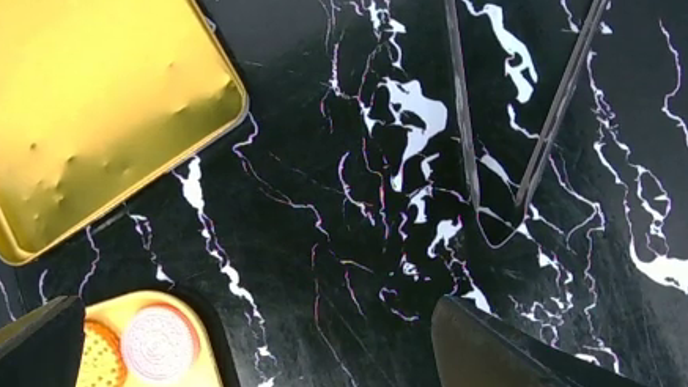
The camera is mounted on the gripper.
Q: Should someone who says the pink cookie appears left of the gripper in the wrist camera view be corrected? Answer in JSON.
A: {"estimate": "no"}
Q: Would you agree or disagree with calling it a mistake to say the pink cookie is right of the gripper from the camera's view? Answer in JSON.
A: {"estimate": "agree"}
